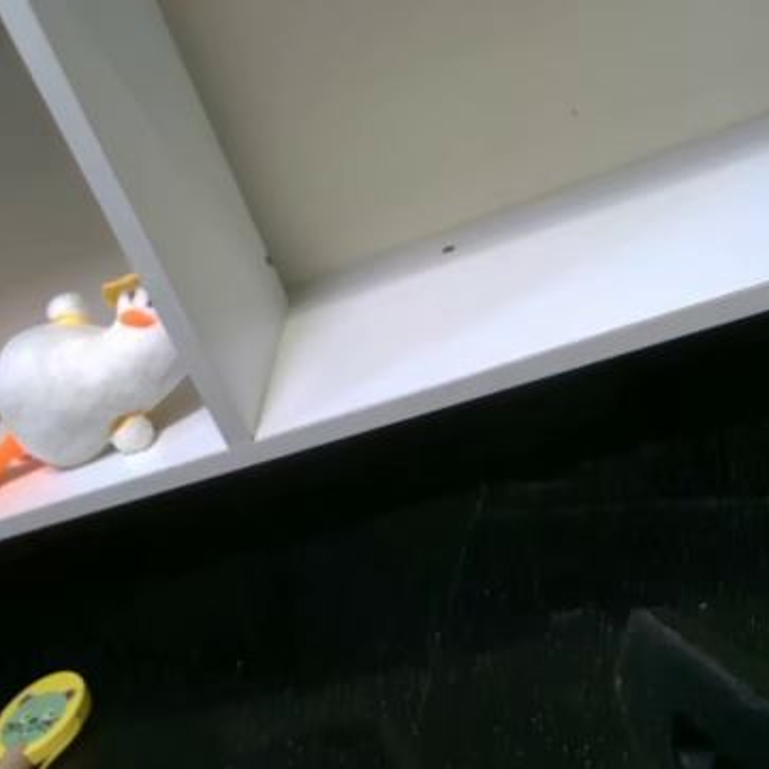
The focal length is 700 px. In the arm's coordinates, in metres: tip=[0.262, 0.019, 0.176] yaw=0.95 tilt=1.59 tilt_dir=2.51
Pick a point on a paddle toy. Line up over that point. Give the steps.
Paddle toy: at (35, 723)
Going straight down, the gripper lands: below the image
Gap right in the image ≈ -0.211 m
Gap up in the image ≈ 0.149 m
Image right, in the arm's axes = (cos(yaw), sin(yaw)) = (cos(0.95), sin(0.95)) = (0.582, 0.813)
Image up, in the arm's axes = (-sin(yaw), cos(yaw)) = (-0.813, 0.582)
Move = gap right * image right + gap up * image up = -0.211 * (0.582, 0.813) + 0.149 * (-0.813, 0.582) = (-0.244, -0.085) m
New position = tip + move = (0.262, 0.019) + (-0.244, -0.085) = (0.018, -0.066) m
Length of the move = sqrt((-0.244)^2 + (-0.085)^2) = 0.258 m
Lined up to begin with (within 0.02 m)? 0.258 >= 0.02, so no
